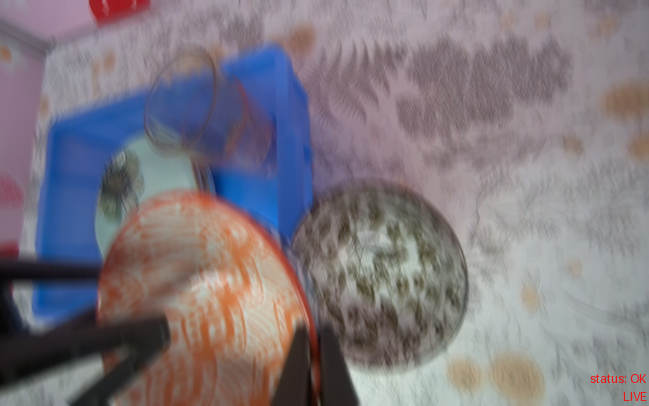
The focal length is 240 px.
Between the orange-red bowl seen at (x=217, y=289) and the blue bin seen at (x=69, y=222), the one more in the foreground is the orange-red bowl.
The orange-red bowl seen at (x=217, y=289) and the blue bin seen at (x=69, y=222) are 13.4 inches apart.
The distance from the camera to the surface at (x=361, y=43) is 11.6 inches.
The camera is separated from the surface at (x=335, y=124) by 11.6 inches.
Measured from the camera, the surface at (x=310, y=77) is 12.2 inches away.
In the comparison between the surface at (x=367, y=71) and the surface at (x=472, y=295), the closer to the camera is the surface at (x=472, y=295).
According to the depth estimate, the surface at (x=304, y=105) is 11.1 inches from the camera.
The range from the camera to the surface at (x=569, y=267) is 8.5 inches.
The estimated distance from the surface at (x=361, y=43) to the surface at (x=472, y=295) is 11.3 inches.
